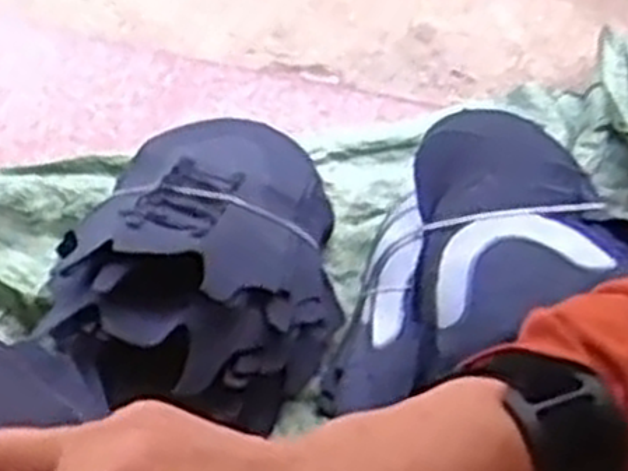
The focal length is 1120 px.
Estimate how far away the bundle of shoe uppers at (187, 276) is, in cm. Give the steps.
Edges: (233, 118), (233, 429)
True size ≈ 27.2 cm
Size in the image = 429 − 118 = 311 px
Depth = focal length × true size / size in the image = 1120 × 27.2 / 311 = 98.0 cm
